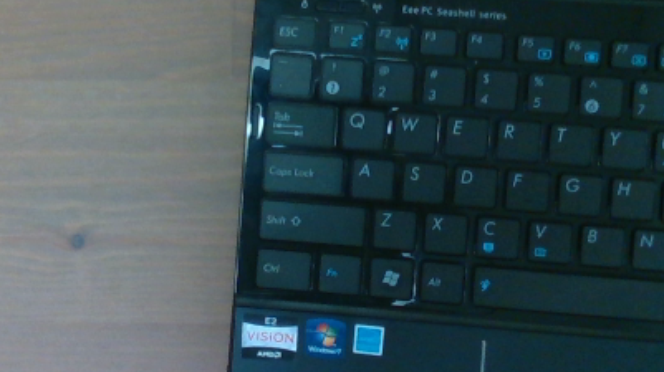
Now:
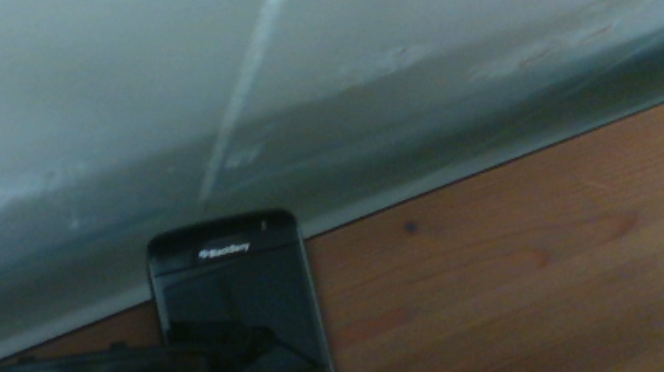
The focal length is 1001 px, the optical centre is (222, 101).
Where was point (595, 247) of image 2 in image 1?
out of view
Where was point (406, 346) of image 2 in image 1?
out of view
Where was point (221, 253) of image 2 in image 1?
out of view
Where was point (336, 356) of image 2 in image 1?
out of view
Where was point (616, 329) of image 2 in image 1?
out of view
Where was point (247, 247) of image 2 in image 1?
out of view
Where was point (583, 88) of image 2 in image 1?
out of view
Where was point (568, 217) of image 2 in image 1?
out of view
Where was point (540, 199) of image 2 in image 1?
out of view
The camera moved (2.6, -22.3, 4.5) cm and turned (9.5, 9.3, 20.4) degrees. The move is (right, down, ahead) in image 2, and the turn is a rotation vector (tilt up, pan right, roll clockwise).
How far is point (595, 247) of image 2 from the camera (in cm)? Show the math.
In image 1: out of view, so can't triangulate
Estimated depth ≈ 36.3 cm
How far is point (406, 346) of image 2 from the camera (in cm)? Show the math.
In image 1: out of view, so can't triangulate
Estimated depth ≈ 34.9 cm
